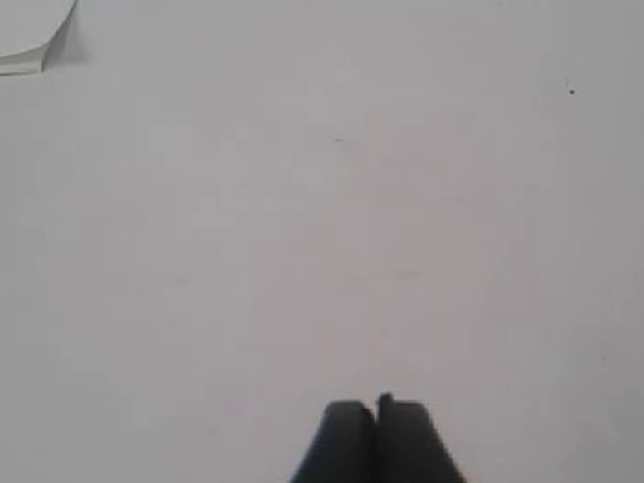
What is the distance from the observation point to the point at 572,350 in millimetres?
250

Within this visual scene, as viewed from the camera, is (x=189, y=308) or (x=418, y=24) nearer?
(x=189, y=308)

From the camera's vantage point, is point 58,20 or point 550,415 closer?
point 550,415

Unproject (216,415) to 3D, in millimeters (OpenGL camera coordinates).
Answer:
(-30, -49, -255)

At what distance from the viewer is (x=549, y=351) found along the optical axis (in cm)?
25.1

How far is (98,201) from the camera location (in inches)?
12.64

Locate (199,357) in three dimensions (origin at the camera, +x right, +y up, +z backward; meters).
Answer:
(-0.036, -0.035, -0.269)

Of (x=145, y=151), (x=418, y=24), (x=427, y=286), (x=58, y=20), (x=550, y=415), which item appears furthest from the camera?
(x=58, y=20)

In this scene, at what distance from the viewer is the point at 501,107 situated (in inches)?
12.60

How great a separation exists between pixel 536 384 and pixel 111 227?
0.154 meters

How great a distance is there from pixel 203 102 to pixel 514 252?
0.141 metres

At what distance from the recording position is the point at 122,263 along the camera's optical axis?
30.0 centimetres

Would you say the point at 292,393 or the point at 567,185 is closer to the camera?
the point at 292,393

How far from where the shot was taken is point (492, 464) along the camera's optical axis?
232mm

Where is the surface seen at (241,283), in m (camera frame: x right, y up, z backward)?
(-0.026, -0.013, -0.285)

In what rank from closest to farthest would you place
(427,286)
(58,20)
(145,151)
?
(427,286) → (145,151) → (58,20)

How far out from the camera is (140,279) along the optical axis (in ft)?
0.964

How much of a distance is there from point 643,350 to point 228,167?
156 mm

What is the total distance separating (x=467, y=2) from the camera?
36.4 cm

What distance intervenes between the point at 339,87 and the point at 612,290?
0.443ft

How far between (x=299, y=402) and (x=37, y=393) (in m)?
0.080

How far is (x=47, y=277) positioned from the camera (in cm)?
30.1

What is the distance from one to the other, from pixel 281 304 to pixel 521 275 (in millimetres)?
75
